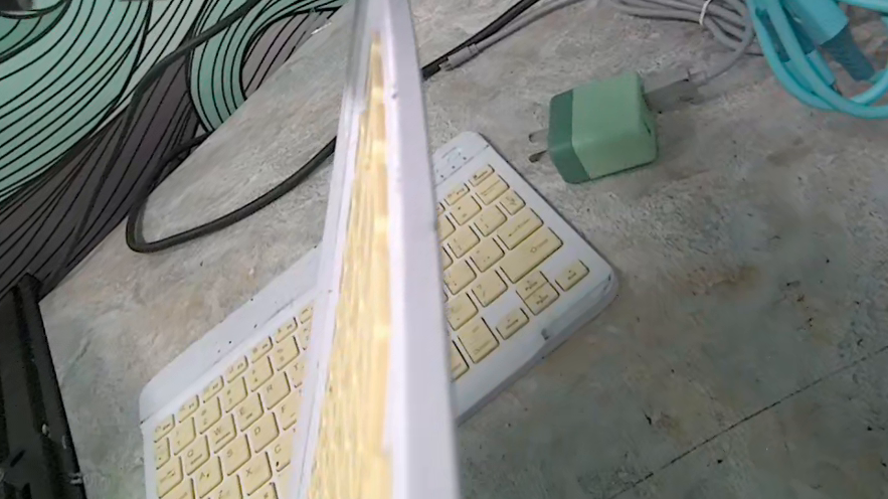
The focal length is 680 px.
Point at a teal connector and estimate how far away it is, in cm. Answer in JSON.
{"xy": [600, 139], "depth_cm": 31.9}
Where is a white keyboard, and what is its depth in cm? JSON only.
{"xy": [527, 282], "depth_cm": 31.1}
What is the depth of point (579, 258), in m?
0.30
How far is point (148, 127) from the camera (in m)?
0.61
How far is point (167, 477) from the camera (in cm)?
34.3
